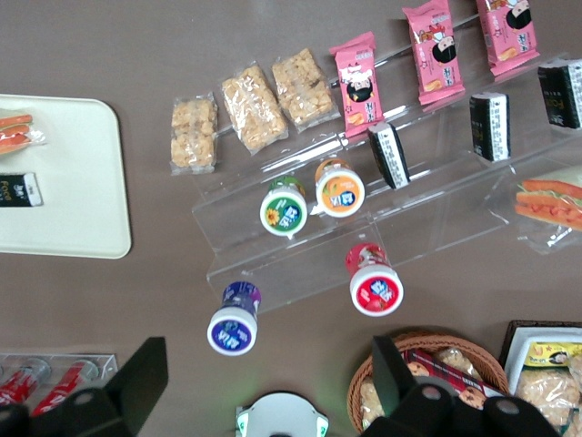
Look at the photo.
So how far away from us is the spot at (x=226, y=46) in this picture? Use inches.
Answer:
About 19.8 inches.
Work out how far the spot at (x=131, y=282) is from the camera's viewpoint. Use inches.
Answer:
About 25.1 inches.
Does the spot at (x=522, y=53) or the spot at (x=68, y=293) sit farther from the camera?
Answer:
The spot at (x=68, y=293).
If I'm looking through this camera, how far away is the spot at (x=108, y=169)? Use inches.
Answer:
About 22.4 inches.
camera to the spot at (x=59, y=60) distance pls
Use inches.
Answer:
About 20.3 inches.
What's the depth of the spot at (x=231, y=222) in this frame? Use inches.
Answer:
About 23.2 inches.
